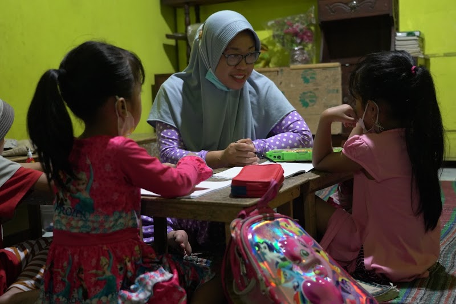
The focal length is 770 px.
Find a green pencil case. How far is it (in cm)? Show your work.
Position in the image: (293, 154)
Endpoints: (266, 155), (341, 150)
Apparent size = sqrt((341 - 266)^2 + (155 - 150)^2) = 75 px
Physical size ≈ 20.7 cm
Depth = focal length * physical size / apparent size = 770 * 20.7 / 75 = 212.5 cm
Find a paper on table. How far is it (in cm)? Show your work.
Position in the image: (286, 169)
Endpoints: (212, 176), (312, 166)
Apparent size = sqrt((312 - 212)^2 + (176 - 166)^2) = 100 px
Physical size ≈ 25.6 cm
Depth = focal length * physical size / apparent size = 770 * 25.6 / 100 = 197.1 cm
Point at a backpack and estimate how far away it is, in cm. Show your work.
Position in the image: (282, 262)
Endpoints: (232, 237), (377, 302)
Apparent size = sqrt((377 - 232)^2 + (302 - 237)^2) = 159 px
Physical size ≈ 32.6 cm
Depth = focal length * physical size / apparent size = 770 * 32.6 / 159 = 157.9 cm
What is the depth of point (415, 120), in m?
1.896
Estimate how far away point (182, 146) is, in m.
2.274
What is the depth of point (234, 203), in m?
1.585
